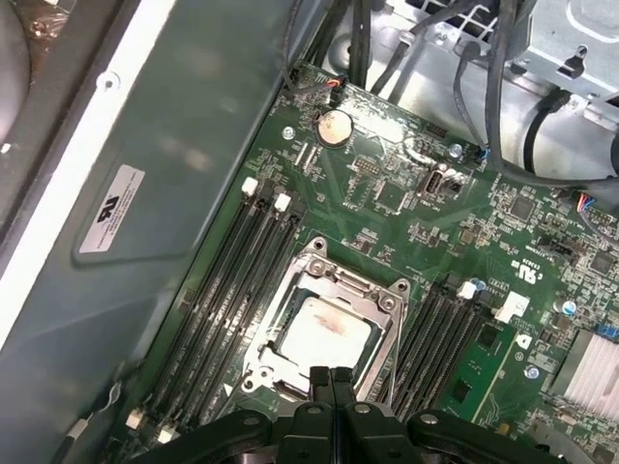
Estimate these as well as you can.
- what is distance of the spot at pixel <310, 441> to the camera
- 3.7 in
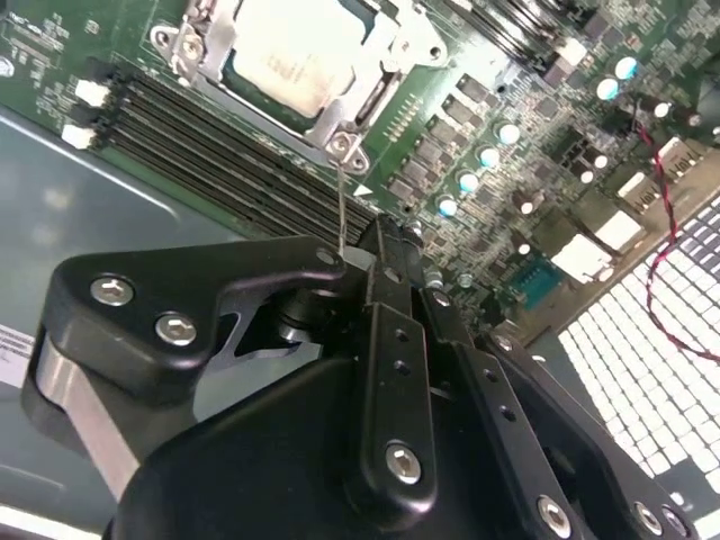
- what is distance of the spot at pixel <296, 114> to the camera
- 7.4 in
